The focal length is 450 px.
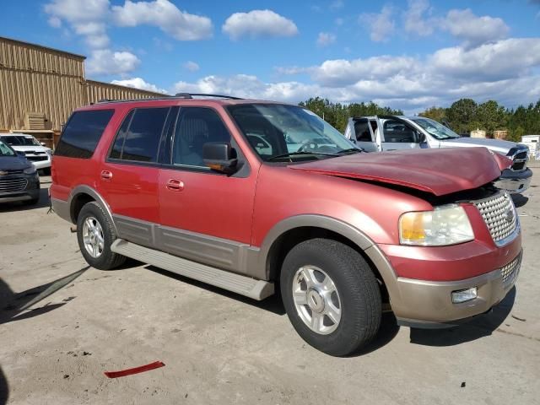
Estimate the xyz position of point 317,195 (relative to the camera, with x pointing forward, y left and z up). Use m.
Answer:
(3.10, -0.33, 0.05)

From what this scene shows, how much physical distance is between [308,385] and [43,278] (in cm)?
350

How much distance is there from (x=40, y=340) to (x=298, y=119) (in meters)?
2.95

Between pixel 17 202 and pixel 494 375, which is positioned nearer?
pixel 494 375

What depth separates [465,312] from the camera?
2.78 metres

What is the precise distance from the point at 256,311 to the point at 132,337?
1.07 meters

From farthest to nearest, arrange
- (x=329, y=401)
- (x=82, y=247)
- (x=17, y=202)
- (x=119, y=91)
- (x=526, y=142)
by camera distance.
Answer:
1. (x=119, y=91)
2. (x=526, y=142)
3. (x=17, y=202)
4. (x=82, y=247)
5. (x=329, y=401)

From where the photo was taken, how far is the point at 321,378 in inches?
115

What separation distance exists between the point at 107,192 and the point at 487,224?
12.4 feet

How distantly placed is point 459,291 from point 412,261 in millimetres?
359

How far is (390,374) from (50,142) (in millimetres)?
26551

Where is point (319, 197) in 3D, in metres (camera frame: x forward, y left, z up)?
(3.08, -0.34, 0.03)

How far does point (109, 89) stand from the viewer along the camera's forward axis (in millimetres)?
31250

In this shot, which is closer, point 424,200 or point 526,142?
point 424,200

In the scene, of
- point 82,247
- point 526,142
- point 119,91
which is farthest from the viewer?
point 119,91

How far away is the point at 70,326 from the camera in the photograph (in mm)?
3742

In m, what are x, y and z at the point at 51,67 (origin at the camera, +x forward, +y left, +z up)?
(26.72, 13.14, 8.13)

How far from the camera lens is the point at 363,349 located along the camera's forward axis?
326cm

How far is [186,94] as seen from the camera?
181 inches

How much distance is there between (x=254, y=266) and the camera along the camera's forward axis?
11.7 feet

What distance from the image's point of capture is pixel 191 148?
4121 millimetres

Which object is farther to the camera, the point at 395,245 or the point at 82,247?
the point at 82,247

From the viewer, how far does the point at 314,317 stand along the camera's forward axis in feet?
10.7
